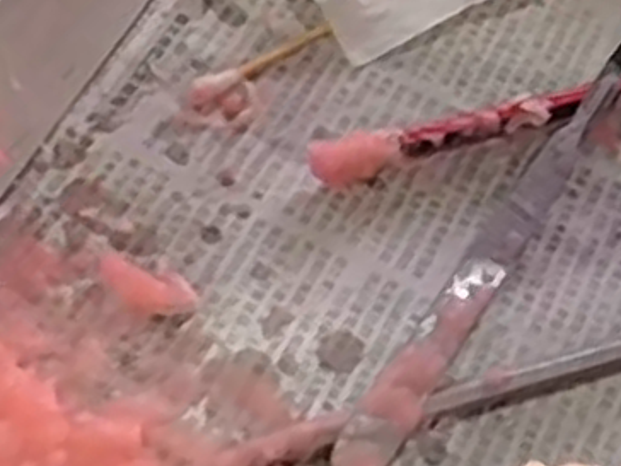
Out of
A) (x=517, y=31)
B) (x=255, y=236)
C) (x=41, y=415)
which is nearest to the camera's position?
(x=41, y=415)

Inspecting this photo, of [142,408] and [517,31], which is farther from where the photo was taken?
[517,31]

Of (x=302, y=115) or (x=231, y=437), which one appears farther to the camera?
(x=302, y=115)

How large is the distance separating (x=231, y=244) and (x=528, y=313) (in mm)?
70

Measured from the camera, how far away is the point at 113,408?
23.8 cm

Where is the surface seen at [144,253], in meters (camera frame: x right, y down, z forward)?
(-0.037, 0.005, 0.258)

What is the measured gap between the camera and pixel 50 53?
10.04 inches

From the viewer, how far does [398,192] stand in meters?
0.270

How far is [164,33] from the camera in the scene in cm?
28.9

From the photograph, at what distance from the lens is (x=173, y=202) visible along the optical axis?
0.867 feet

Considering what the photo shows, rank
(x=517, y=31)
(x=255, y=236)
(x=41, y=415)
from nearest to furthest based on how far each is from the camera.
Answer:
(x=41, y=415) → (x=255, y=236) → (x=517, y=31)

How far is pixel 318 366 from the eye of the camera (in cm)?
24.7

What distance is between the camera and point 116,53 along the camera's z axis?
286 millimetres

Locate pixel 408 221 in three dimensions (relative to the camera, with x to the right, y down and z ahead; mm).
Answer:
(23, -3, 267)

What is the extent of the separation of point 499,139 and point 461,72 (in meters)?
0.023

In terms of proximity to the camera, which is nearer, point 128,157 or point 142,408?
point 142,408

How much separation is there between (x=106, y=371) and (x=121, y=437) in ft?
0.052

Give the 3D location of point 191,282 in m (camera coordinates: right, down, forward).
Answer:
(-0.026, 0.011, 0.255)

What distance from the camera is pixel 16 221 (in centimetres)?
26.2

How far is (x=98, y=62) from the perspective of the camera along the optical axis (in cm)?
28.1

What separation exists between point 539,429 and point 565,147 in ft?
0.221

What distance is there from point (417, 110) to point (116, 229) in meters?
0.080

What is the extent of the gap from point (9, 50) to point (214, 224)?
2.33 inches
